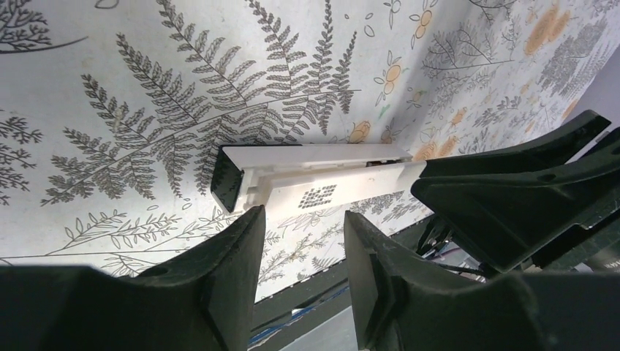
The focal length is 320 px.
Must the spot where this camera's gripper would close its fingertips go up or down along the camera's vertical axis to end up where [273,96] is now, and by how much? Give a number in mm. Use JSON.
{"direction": "up", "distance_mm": 59}

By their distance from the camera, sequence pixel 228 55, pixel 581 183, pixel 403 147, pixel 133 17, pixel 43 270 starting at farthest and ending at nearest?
pixel 403 147 → pixel 581 183 → pixel 228 55 → pixel 133 17 → pixel 43 270

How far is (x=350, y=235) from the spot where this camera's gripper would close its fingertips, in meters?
0.032

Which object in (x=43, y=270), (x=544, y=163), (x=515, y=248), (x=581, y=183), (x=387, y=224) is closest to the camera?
(x=43, y=270)

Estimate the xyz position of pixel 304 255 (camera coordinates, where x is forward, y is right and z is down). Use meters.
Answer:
(0.272, -0.006, 0.066)

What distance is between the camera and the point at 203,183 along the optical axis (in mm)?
160

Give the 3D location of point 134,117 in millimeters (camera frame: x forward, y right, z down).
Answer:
(122, -69, -24)

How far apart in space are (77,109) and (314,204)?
0.114 m

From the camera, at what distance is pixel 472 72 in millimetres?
267

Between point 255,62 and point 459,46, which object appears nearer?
point 255,62

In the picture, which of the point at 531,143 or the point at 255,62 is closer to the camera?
the point at 255,62

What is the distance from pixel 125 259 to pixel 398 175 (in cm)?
17.9

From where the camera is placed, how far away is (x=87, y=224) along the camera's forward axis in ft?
0.443

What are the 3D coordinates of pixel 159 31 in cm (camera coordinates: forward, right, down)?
(11.0, -5.4, -5.2)

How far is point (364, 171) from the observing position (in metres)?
0.195

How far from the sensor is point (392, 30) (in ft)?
0.590

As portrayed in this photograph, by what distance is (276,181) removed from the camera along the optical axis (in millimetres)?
148

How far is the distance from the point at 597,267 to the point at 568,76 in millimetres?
373

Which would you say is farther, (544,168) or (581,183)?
(544,168)

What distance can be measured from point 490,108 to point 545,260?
0.198 m

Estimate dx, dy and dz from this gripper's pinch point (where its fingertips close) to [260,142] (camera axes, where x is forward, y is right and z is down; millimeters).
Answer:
(19, -25, -38)

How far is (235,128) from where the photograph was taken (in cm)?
15.4

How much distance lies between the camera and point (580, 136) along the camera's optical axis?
207mm

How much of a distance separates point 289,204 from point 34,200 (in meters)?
0.103

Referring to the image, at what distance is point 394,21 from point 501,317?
0.585 feet

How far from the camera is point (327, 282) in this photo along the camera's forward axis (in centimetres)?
33.6

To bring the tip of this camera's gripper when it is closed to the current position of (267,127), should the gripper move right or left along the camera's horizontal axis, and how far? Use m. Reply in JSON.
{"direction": "left", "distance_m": 0.021}
